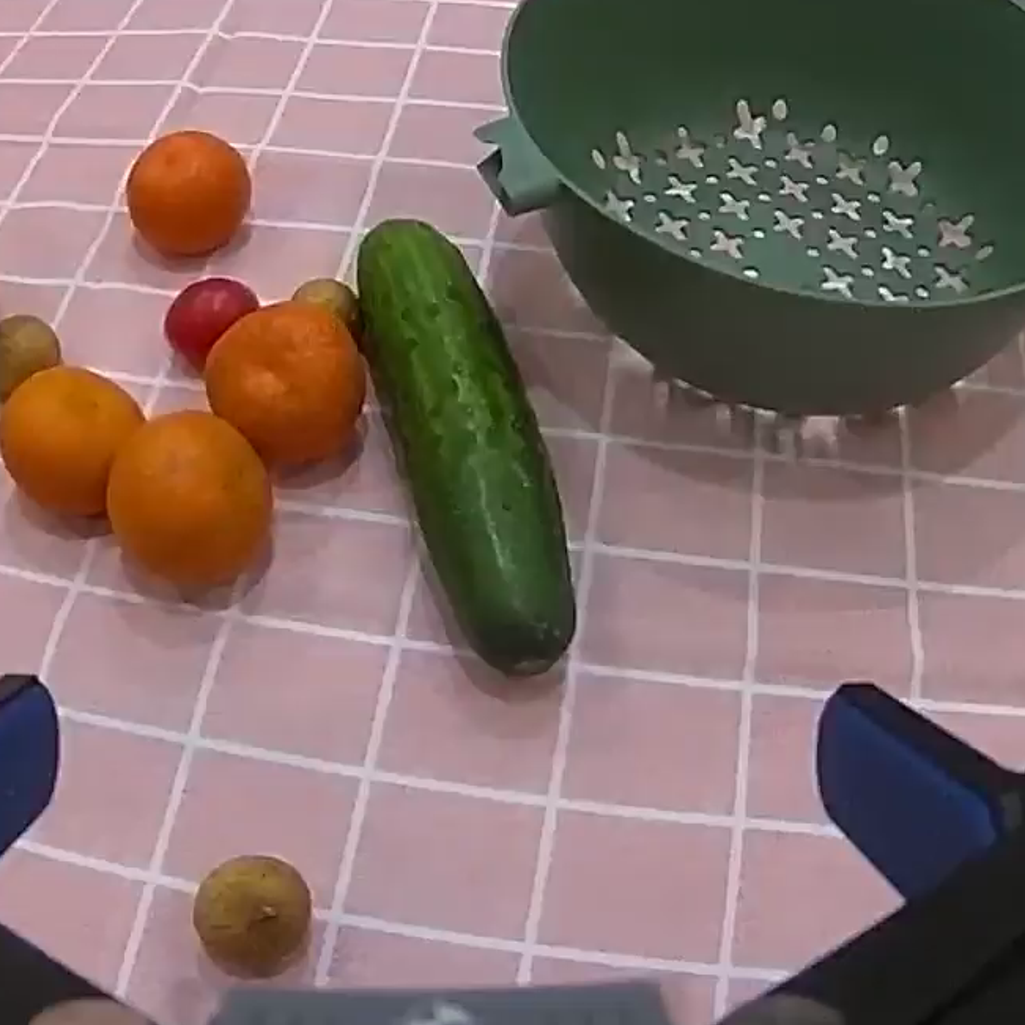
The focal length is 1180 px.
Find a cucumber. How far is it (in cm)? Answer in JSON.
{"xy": [462, 425], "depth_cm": 30.4}
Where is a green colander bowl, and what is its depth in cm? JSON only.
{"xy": [803, 156], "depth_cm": 42.3}
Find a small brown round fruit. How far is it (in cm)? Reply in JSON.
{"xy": [252, 902], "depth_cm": 23.9}
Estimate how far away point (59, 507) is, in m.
0.318
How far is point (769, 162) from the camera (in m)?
0.421
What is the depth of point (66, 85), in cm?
47.1
